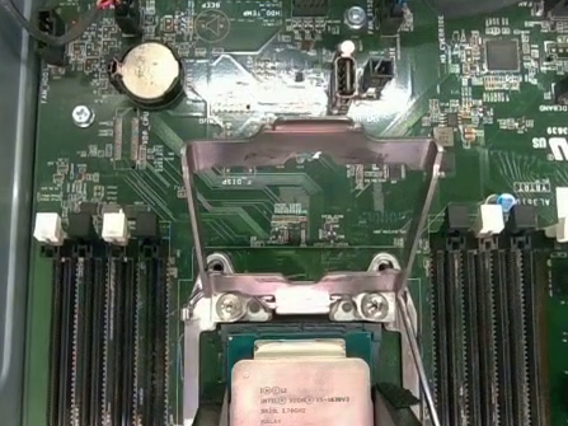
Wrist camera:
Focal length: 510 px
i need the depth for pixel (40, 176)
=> 7 inches
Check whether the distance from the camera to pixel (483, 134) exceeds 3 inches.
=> Yes
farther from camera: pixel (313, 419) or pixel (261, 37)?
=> Pixel (261, 37)
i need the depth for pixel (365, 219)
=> 7 inches
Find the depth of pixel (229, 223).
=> 7 inches
